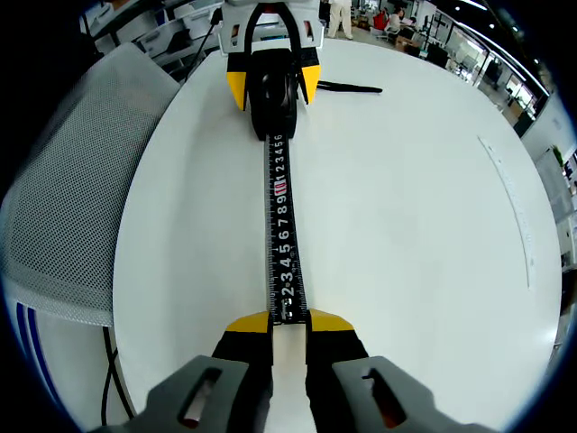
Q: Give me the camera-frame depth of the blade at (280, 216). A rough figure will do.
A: 14 cm.
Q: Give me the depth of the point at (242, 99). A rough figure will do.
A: 16 cm.
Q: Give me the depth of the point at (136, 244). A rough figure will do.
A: 15 cm.
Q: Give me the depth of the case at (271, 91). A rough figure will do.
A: 13 cm.
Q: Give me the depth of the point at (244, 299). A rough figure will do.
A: 13 cm.
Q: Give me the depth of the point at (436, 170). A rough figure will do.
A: 17 cm.
